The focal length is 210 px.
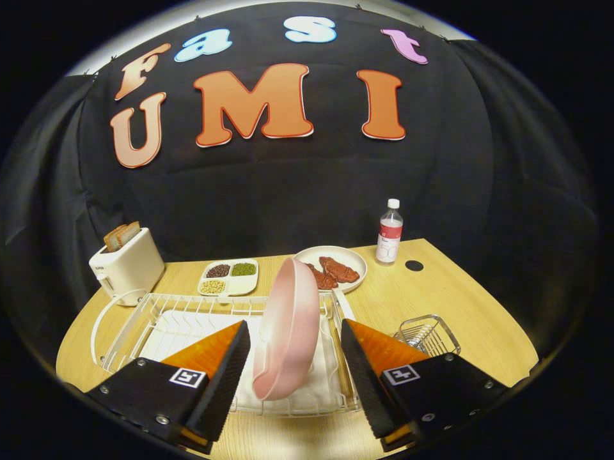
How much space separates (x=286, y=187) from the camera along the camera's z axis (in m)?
0.610

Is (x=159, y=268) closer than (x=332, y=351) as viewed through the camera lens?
No

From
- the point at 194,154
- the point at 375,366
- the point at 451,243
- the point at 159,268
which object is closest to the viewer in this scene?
the point at 375,366

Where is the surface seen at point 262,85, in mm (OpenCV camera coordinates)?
(-119, -490, 464)

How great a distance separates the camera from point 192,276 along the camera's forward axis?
0.499 metres

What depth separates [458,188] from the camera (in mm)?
631

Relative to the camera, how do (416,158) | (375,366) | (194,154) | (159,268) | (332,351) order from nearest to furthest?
1. (375,366)
2. (332,351)
3. (159,268)
4. (194,154)
5. (416,158)

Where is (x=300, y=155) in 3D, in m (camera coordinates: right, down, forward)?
(-0.017, -0.248, 0.572)

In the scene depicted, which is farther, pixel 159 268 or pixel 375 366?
pixel 159 268

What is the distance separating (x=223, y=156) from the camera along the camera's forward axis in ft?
1.804

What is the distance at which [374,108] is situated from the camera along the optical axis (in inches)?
20.51

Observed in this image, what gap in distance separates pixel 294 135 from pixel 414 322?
58.2 cm

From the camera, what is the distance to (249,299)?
13.22 inches

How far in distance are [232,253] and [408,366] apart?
27.20 inches

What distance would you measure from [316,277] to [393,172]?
1.469 feet

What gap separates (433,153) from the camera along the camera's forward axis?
590mm

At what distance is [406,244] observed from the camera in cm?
64.3

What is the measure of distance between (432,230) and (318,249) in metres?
0.471

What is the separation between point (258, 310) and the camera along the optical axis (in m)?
0.379

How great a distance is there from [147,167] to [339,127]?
0.639 meters

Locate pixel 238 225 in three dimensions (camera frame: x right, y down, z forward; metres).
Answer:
(-0.219, -0.019, 0.646)

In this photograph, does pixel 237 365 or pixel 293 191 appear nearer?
pixel 237 365

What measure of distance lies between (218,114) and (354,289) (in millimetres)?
655
